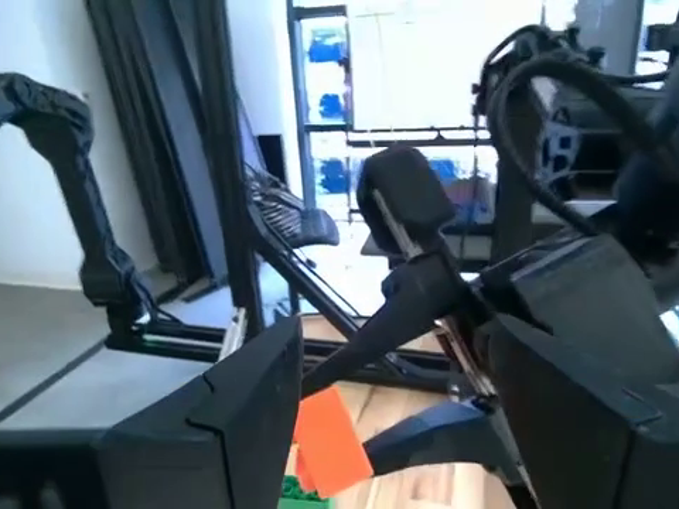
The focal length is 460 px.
[INFO] lens-to-brick at [327, 441] distance: 16 cm
[INFO] the brick at [327, 441] offset from gripper (L/R): Left by 2 cm
